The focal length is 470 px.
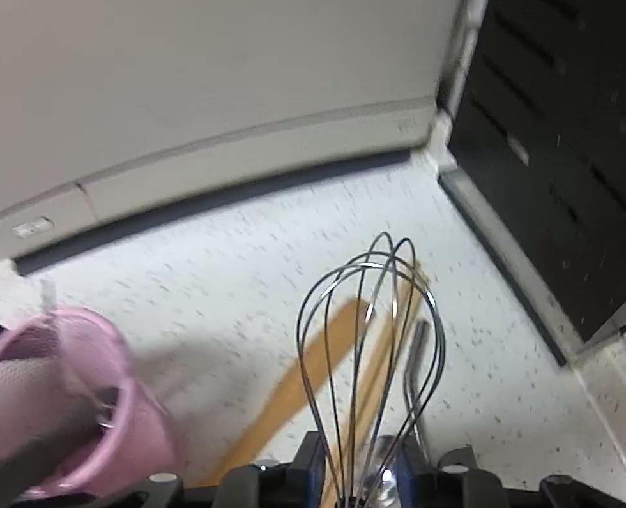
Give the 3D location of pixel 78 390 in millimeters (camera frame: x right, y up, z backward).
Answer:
(-123, -65, -221)

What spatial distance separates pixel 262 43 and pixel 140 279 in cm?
18.5

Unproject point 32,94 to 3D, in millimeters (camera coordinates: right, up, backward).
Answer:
(-166, 101, -239)

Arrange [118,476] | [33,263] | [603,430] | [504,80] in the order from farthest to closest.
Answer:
[33,263], [603,430], [504,80], [118,476]

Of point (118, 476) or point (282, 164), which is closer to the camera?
point (118, 476)

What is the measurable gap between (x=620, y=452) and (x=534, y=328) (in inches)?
4.18

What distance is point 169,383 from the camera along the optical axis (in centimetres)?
29.1

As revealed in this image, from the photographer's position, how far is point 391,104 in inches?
13.90

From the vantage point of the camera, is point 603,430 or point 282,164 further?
point 282,164

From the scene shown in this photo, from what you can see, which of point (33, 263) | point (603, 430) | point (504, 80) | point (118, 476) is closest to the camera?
point (118, 476)

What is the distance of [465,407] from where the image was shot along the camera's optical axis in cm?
27.7

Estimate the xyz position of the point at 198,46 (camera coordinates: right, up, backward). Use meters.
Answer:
(-0.070, 0.126, -0.264)

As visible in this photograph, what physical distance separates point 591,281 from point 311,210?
22.3 cm

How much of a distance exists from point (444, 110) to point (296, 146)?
126 mm

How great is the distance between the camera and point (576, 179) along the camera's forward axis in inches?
7.63

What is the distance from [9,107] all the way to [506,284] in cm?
35.5

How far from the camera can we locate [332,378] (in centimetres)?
29.0

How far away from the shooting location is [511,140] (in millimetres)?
234

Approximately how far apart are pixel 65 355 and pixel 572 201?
256 mm

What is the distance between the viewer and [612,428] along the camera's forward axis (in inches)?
9.68

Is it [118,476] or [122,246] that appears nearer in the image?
[118,476]

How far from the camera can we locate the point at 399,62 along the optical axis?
1.058 feet

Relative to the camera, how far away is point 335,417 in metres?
0.273
